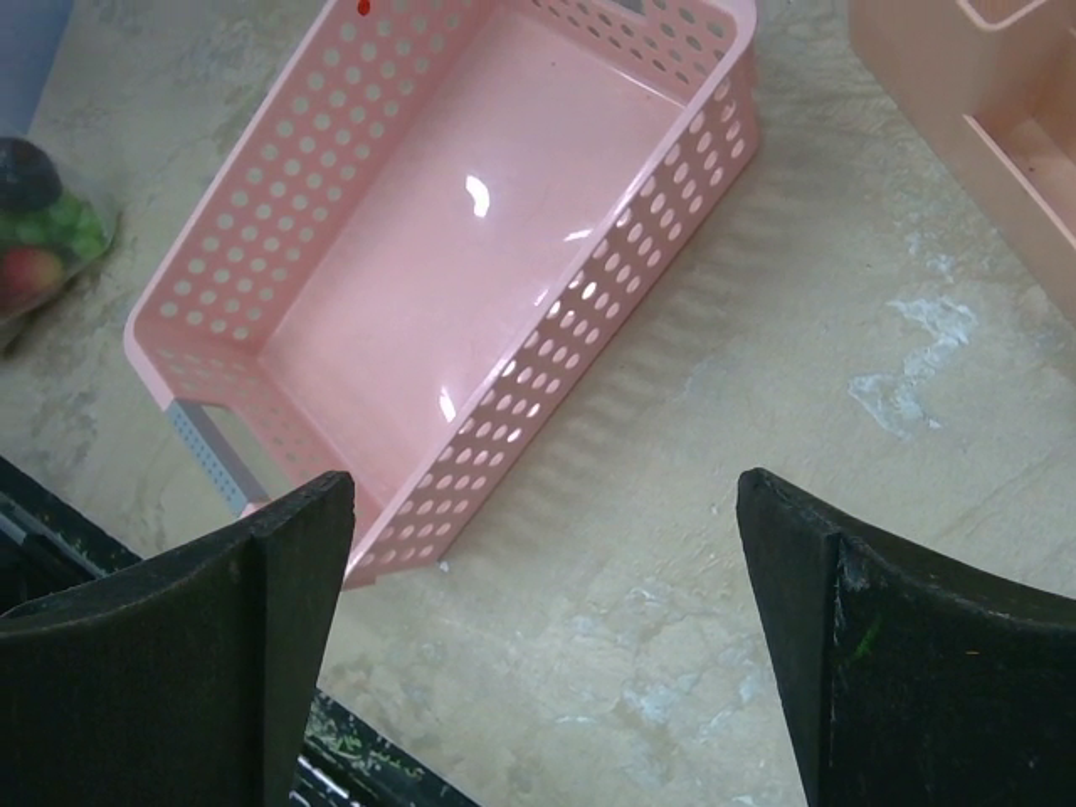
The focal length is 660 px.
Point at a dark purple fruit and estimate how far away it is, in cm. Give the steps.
Pixel: (31, 185)
Endpoints: (31, 143), (31, 210)
Span in pixels = 210 - 143 = 67 px
Real span: about 4.7 cm
Distance = focal length * real span / span in pixels = 660 * 4.7 / 67 = 46.3 cm
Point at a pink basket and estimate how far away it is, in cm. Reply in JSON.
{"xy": [461, 185], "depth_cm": 38.0}
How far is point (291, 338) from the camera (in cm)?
42.0
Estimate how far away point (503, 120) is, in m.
0.37
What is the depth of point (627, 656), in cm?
30.1
